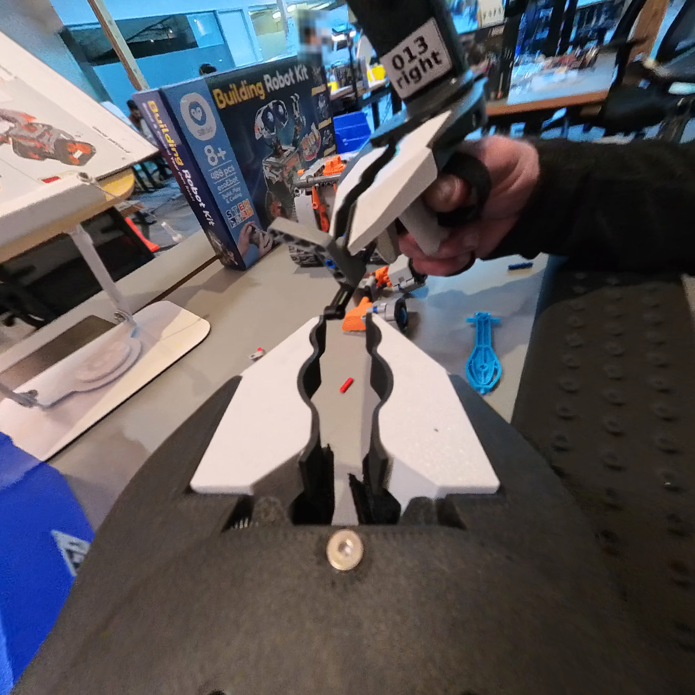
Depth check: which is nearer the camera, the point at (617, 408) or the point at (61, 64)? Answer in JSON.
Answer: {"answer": "point at (617, 408)"}
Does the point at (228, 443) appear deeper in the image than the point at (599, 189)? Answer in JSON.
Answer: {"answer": false}
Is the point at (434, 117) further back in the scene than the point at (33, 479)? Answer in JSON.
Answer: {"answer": false}
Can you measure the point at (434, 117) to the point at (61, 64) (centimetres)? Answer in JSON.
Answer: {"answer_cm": 829.3}
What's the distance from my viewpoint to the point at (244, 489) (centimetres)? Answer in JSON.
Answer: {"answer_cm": 6.2}
